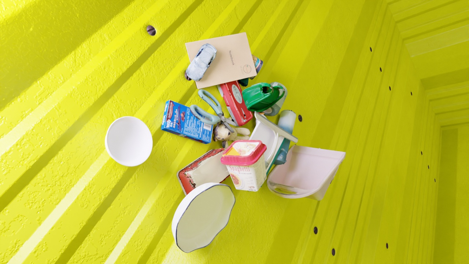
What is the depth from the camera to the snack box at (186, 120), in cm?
97.1
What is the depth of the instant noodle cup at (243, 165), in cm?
98.3
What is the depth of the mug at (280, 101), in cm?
123.1
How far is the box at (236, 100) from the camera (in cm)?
113.1
